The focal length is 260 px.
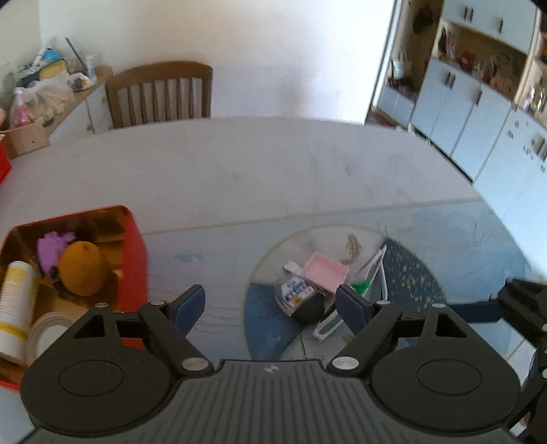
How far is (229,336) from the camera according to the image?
21.5 centimetres

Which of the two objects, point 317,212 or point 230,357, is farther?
point 317,212

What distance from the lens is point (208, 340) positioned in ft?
0.687

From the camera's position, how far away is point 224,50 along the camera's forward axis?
0.874 m

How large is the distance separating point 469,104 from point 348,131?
1.930 m

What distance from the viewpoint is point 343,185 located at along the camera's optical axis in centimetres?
38.0

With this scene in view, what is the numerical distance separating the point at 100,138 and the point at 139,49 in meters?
0.664

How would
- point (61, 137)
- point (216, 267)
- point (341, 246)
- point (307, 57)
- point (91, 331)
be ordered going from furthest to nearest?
point (307, 57) > point (61, 137) > point (341, 246) > point (216, 267) > point (91, 331)

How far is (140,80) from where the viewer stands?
80.5cm

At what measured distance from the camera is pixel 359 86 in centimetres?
113.1

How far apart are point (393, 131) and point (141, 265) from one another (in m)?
0.625

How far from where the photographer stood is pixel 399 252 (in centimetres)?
30.1

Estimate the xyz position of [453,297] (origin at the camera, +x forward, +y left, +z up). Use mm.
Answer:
(258, -234, -89)

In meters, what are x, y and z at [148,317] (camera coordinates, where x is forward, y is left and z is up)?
(0.087, 0.048, -0.035)

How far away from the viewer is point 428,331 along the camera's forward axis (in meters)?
0.068

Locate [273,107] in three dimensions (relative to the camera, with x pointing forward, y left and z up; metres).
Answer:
(1.136, -0.015, 0.576)

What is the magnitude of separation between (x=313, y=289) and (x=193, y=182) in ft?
0.735

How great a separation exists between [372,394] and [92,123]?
3.214 feet

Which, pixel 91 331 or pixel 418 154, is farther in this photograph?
pixel 418 154

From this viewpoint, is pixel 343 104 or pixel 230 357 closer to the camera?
pixel 230 357

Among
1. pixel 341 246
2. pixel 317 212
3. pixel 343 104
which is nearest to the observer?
pixel 341 246

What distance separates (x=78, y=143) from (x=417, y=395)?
2.029ft

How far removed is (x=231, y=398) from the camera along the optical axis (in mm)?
44
